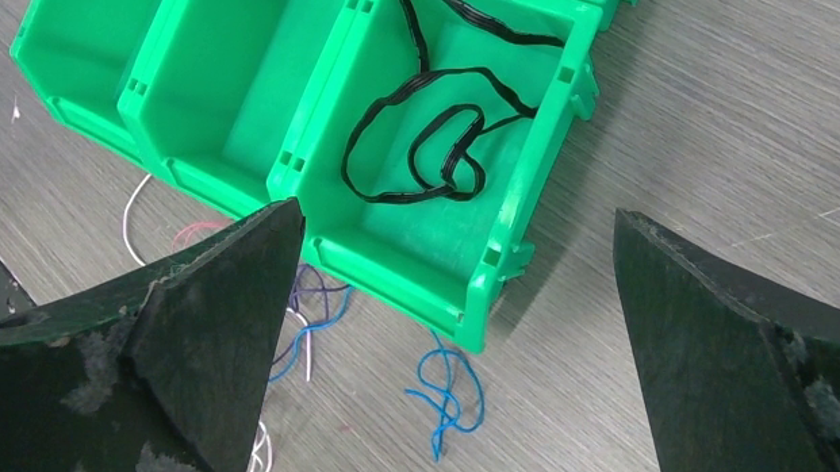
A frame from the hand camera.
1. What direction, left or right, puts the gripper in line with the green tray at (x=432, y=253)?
left
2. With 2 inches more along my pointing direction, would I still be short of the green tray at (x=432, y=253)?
yes
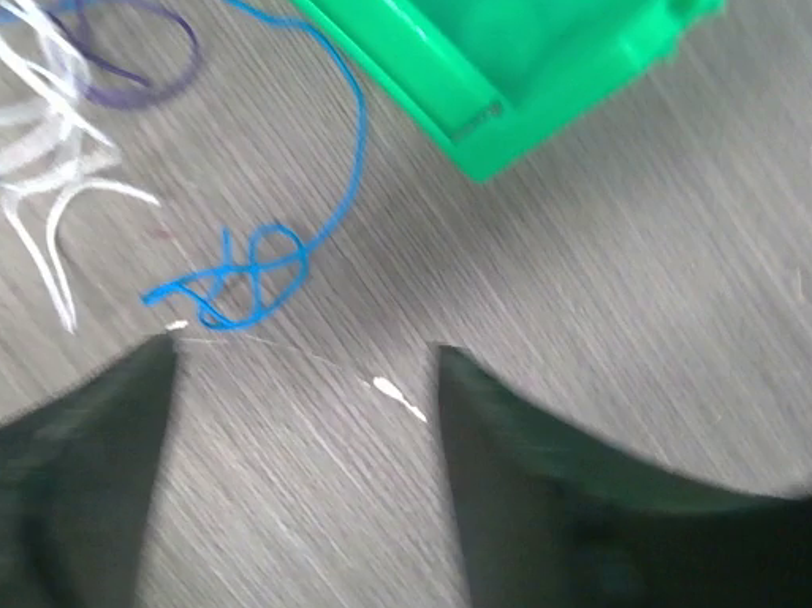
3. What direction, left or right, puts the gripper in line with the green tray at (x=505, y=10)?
right
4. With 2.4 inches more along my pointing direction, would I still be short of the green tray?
yes
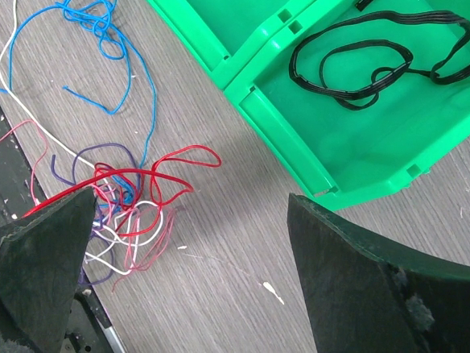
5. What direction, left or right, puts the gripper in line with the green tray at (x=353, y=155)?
right
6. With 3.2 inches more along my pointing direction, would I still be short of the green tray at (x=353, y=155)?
yes
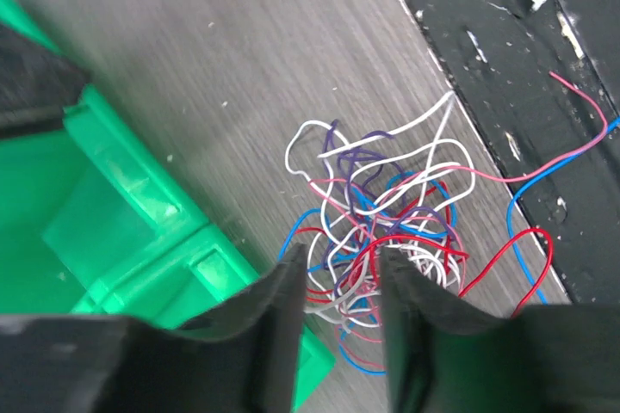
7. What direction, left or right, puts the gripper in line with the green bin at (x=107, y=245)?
left
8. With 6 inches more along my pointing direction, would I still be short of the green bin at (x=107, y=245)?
no
